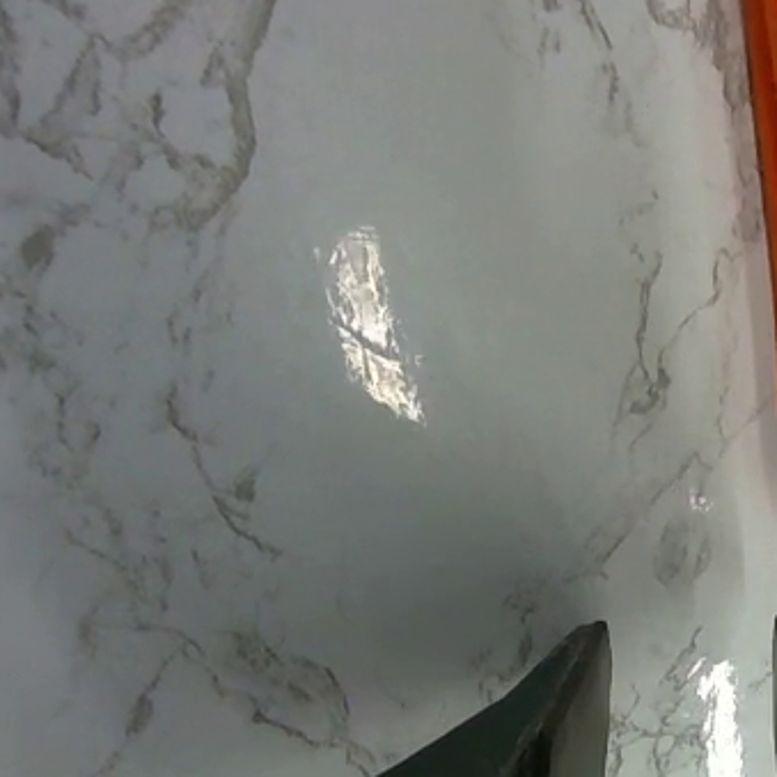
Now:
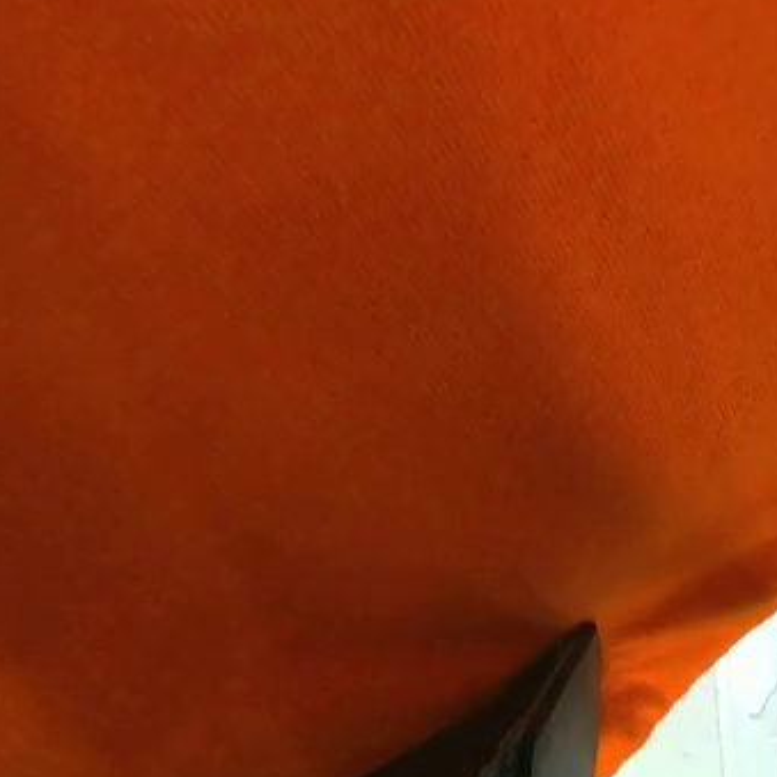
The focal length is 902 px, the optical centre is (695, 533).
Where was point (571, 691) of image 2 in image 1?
on the gripper
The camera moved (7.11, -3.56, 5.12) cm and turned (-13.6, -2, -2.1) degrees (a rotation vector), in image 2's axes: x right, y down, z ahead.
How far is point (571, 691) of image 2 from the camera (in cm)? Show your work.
In image 1: it moves with the camera, so can't triangulate
Depth by eye ≈ 11.6 cm
